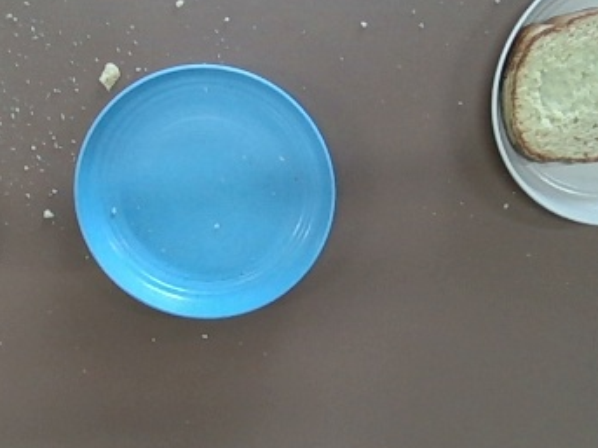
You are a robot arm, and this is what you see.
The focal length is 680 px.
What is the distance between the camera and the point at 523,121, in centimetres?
51.2 cm
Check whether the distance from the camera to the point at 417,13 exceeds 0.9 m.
no
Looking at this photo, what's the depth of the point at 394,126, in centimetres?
53.0 cm
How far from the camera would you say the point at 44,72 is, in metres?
0.494 m
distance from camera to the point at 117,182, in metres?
0.514 m
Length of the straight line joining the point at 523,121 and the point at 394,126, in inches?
3.6 in
